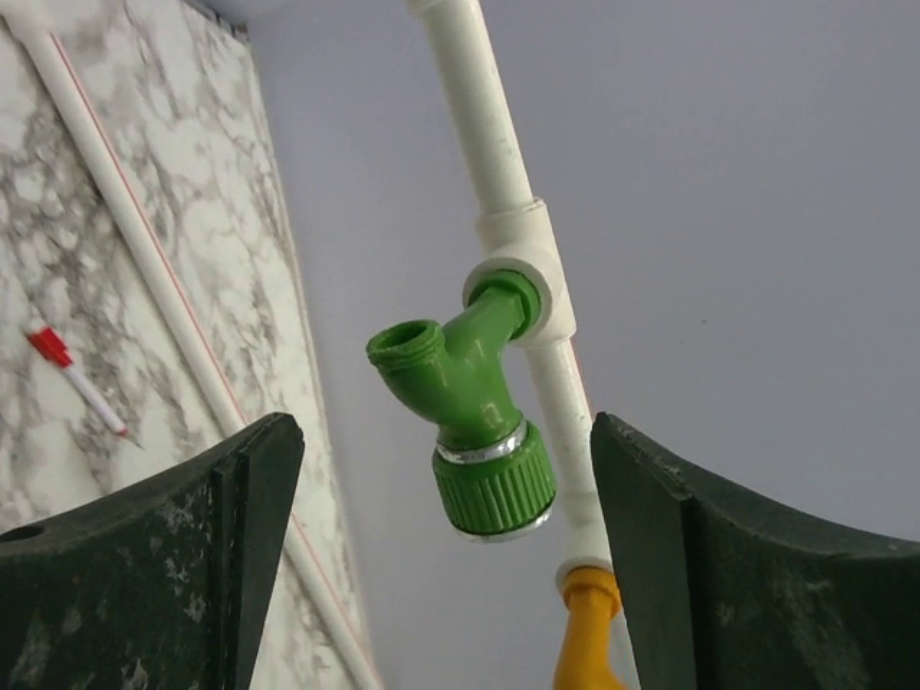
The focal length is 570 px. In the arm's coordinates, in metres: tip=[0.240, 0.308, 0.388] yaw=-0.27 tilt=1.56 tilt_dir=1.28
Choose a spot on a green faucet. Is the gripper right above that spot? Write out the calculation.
Green faucet: at (467, 381)
Spot straight below the gripper: (436, 424)
Offset right in the picture: about 0.003 m
Offset up in the picture: about 0.013 m
Picture right, in the arm's axes = (cos(yaw), sin(yaw)) = (cos(-0.27), sin(-0.27)) = (0.964, -0.267)
Picture up, in the arm's axes = (-sin(yaw), cos(yaw)) = (0.267, 0.964)
Move = offset right * picture right + offset up * picture up = 0.003 * (0.964, -0.267) + 0.013 * (0.267, 0.964) = (0.006, 0.012) m
New position = tip + move = (0.240, 0.308) + (0.006, 0.012) = (0.246, 0.320) m
Distance to move = sqrt(0.006^2 + 0.012^2) = 0.013 m
Lined up (within 0.02 m)? 0.013 < 0.02, so yes
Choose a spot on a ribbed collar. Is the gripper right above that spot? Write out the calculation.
Ribbed collar: at (493, 490)
Spot straight below the gripper: (436, 424)
Offset right in the picture: about 0.033 m
Offset up in the picture: about -0.005 m
Picture right, in the arm's axes = (cos(yaw), sin(yaw)) = (cos(-0.27), sin(-0.27)) = (0.964, -0.267)
Picture up, in the arm's axes = (-sin(yaw), cos(yaw)) = (0.267, 0.964)
Move = offset right * picture right + offset up * picture up = 0.033 * (0.964, -0.267) + (-0.005) * (0.267, 0.964) = (0.030, -0.014) m
New position = tip + move = (0.240, 0.308) + (0.030, -0.014) = (0.270, 0.294) m
Distance to move = sqrt(0.030^2 + (-0.014)^2) = 0.033 m
Lined up (within 0.02 m)? 0.033 >= 0.02, so no
